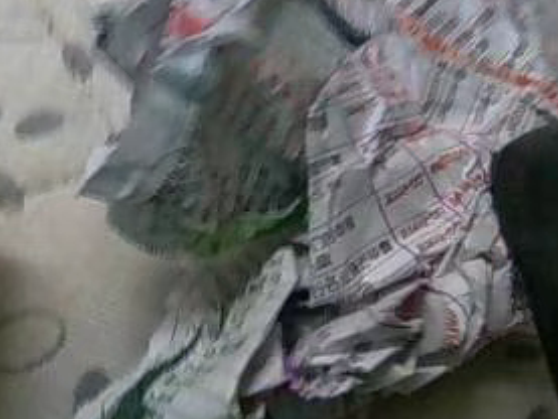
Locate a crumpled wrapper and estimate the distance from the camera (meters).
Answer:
[329, 194], 0.104 meters

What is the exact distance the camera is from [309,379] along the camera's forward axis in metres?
0.097

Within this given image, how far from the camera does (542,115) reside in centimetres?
11.9

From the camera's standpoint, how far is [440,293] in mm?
102

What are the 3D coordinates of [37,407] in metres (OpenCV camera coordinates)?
(-0.030, 0.024, 0.101)

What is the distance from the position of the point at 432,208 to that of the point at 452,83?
21 mm

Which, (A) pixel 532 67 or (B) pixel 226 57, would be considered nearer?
(B) pixel 226 57

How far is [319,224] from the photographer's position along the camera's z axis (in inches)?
4.04

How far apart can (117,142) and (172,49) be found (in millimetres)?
12

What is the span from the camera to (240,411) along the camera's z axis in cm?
9.5

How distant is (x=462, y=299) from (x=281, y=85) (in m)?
0.033

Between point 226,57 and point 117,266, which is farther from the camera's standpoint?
point 117,266

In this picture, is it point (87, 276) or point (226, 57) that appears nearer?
point (226, 57)

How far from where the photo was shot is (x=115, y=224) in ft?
0.309

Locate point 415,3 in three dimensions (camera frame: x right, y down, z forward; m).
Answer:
(0.020, -0.031, 0.123)

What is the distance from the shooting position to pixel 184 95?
0.090 m

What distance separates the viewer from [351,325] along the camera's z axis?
0.099 metres
